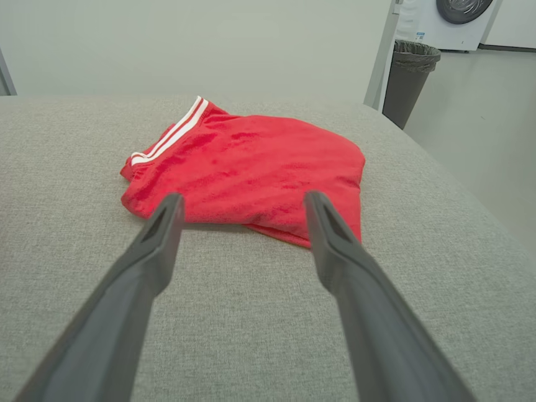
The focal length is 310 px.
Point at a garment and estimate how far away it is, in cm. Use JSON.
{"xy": [243, 163], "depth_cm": 27.7}
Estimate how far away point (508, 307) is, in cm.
21.5
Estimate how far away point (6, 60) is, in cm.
73.6
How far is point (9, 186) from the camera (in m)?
0.270
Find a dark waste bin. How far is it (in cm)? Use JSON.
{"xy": [417, 58], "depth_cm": 114.3}
